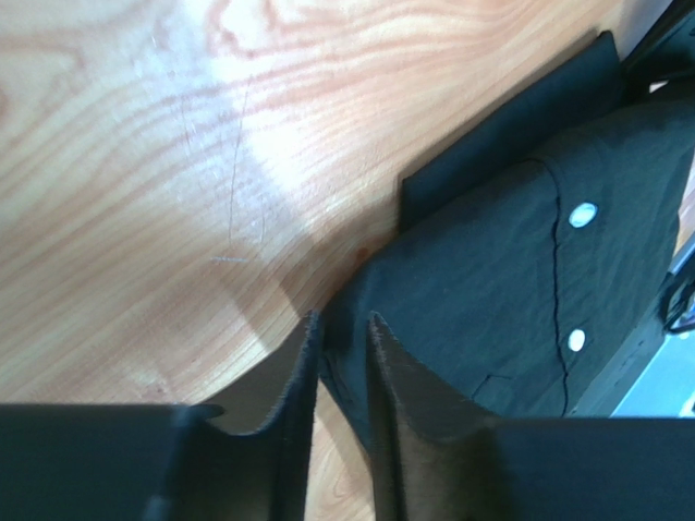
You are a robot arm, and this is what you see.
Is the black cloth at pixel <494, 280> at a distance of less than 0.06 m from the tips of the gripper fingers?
No.
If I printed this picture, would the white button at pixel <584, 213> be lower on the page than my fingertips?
No.
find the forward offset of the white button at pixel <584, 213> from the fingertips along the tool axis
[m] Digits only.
0.091
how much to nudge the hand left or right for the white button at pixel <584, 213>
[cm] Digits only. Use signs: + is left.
-12.2
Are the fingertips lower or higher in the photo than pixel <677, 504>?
Higher.
